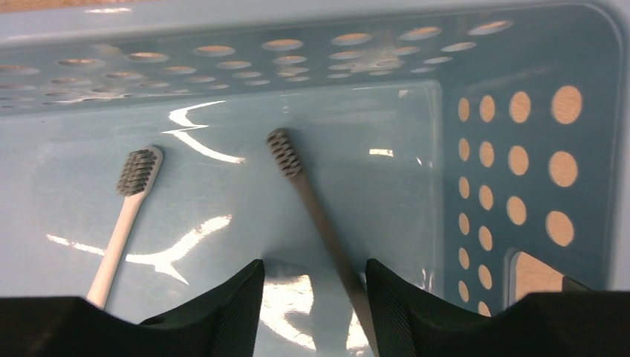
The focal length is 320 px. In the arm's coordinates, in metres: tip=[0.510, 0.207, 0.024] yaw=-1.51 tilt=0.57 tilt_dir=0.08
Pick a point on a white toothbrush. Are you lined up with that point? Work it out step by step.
White toothbrush: at (137, 180)
Where the gripper would land: (315, 257)
Error right in the picture ≈ -0.075 m
Error up in the picture ≈ 0.038 m
Picture right, in the arm's axes = (cos(yaw), sin(yaw)) = (cos(-1.51), sin(-1.51)) = (0.061, -0.998)
Picture up, in the arm's axes = (-sin(yaw), cos(yaw)) = (0.998, 0.061)
Move = error right × picture right + error up × picture up = -0.075 × (0.061, -0.998) + 0.038 × (0.998, 0.061) = (0.033, 0.077) m
Goal = tip + move = (0.510, 0.207) + (0.033, 0.077) = (0.543, 0.284) m
Length of the move = √(0.033² + 0.077²) = 0.084 m
Lined up (within 0.02 m)? 0.084 ≥ 0.02, so no
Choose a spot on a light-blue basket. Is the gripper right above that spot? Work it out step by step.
Light-blue basket: at (449, 102)
Where the gripper would land: (315, 257)
Error right in the picture ≈ 0.054 m
Error up in the picture ≈ 0.070 m
Picture right, in the arm's axes = (cos(yaw), sin(yaw)) = (cos(-1.51), sin(-1.51)) = (0.061, -0.998)
Picture up, in the arm's axes = (-sin(yaw), cos(yaw)) = (0.998, 0.061)
Move = error right × picture right + error up × picture up = 0.054 × (0.061, -0.998) + 0.070 × (0.998, 0.061) = (0.073, -0.050) m
Goal = tip + move = (0.510, 0.207) + (0.073, -0.050) = (0.583, 0.157) m
Length of the move = √(0.073² + (-0.050)²) = 0.088 m
Lined up (within 0.02 m)? 0.088 ≥ 0.02, so no
